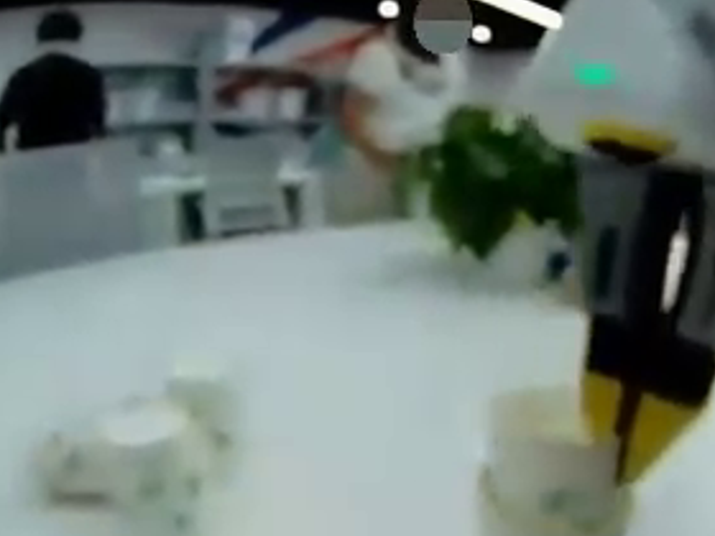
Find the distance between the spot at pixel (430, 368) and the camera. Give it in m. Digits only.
0.568
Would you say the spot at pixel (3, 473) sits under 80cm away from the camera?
yes
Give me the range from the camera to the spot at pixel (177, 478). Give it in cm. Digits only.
27.4
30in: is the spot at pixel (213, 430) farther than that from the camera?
no
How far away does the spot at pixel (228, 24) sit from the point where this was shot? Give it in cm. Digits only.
520.5
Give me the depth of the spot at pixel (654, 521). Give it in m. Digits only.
0.307
